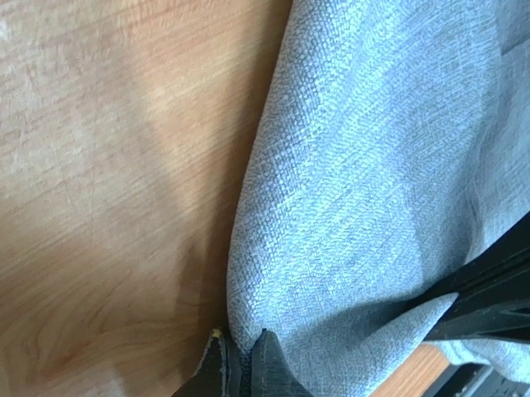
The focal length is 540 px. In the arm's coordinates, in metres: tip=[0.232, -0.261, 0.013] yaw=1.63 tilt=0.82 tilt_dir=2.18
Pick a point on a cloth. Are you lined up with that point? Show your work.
Cloth: pixel (444, 71)
Going straight down, the gripper lands at: (227, 331)
Error right in the image ≈ 0.081 m
Error up in the image ≈ 0.066 m
Image right, in the arm's axes = (cos(yaw), sin(yaw)) = (cos(1.63), sin(1.63)) = (-0.059, 0.998)
Image up, in the arm's axes = (-sin(yaw), cos(yaw)) = (-0.998, -0.059)
Move = error right × image right + error up × image up = 0.081 × (-0.059, 0.998) + 0.066 × (-0.998, -0.059) = (-0.071, 0.077) m
Target = tip + move = (0.232, -0.261) + (-0.071, 0.077) = (0.161, -0.184) m
Distance to move = √((-0.071)² + 0.077²) = 0.105 m
Lined up (within 0.02 m)? 0.105 ≥ 0.02, so no
